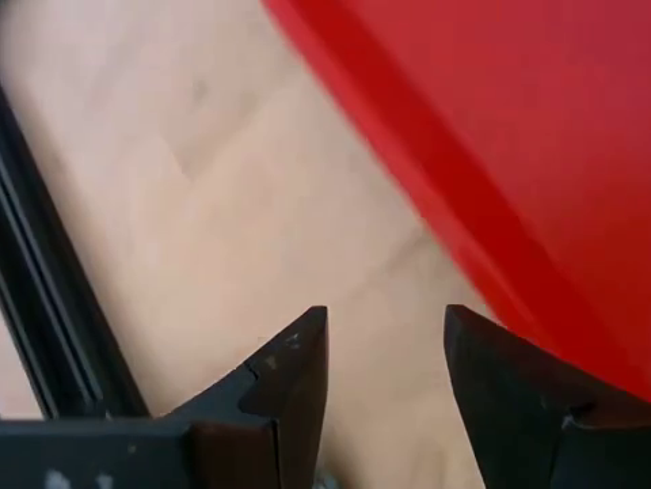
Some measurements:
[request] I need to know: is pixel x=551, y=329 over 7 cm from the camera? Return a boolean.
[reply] True
